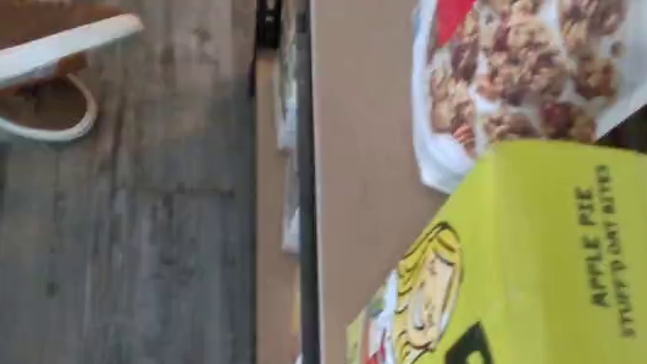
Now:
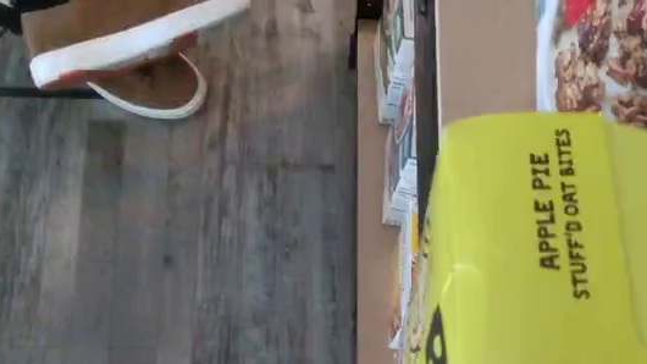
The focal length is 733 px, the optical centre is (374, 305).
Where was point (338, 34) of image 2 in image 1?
[237, 62]
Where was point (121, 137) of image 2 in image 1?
[3, 159]
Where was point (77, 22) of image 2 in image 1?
out of view
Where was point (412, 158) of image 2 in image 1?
hidden
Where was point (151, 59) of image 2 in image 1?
[38, 79]
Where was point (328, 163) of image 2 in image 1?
[227, 189]
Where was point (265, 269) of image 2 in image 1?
[159, 297]
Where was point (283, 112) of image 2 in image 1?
[180, 138]
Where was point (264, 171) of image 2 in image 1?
[159, 197]
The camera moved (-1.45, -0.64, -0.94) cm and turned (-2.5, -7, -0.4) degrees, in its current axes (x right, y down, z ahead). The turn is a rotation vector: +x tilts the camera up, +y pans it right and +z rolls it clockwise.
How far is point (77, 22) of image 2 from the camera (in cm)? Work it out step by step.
In image 1: out of view, so can't triangulate
Estimated depth ≈ 98.8 cm
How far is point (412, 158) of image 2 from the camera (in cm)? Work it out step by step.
In image 1: hidden, so can't triangulate
Estimated depth ≈ 84.9 cm
